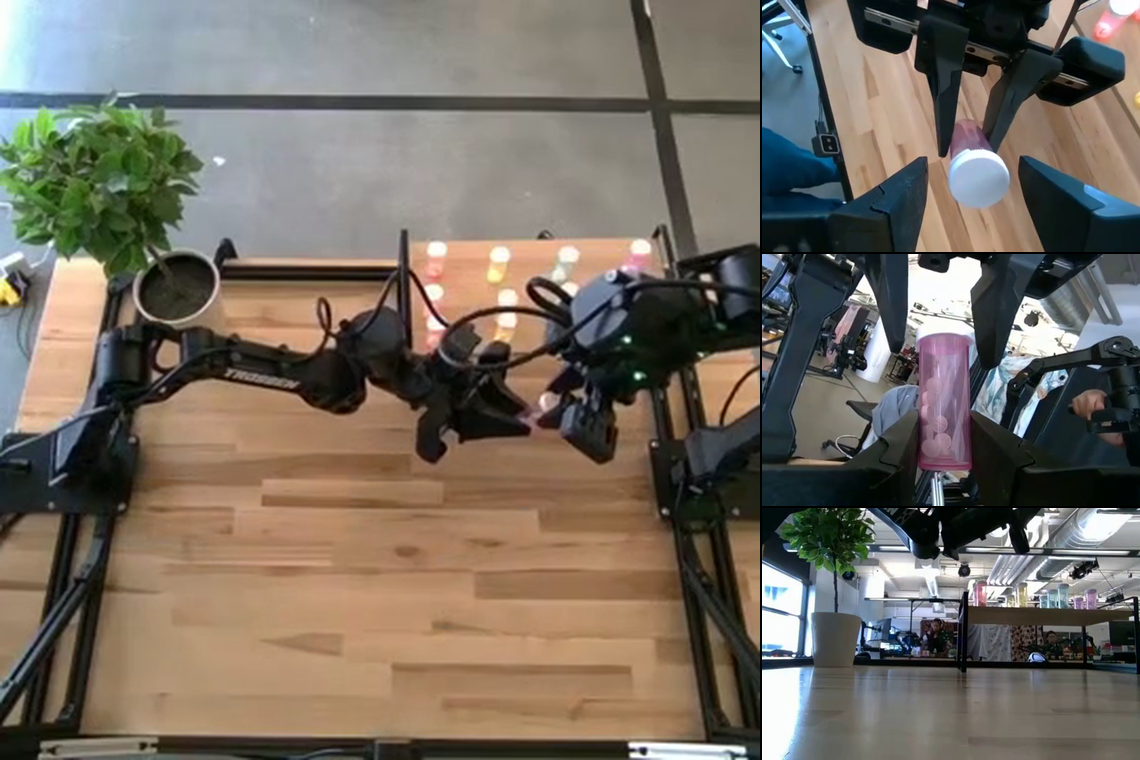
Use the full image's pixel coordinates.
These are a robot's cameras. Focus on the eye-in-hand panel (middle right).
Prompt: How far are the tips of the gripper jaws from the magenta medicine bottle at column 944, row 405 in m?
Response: about 0.02 m

